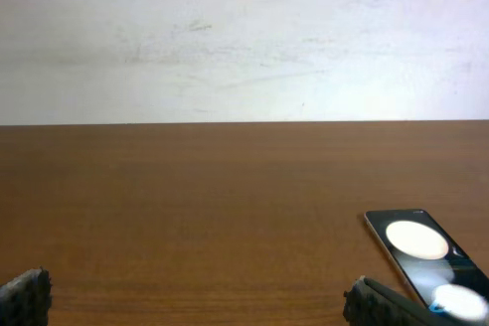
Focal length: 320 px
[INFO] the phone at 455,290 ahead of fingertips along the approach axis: 0.137m
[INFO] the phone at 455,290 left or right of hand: Right
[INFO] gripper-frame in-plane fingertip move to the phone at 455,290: Right: 0.218m and down: 0.138m
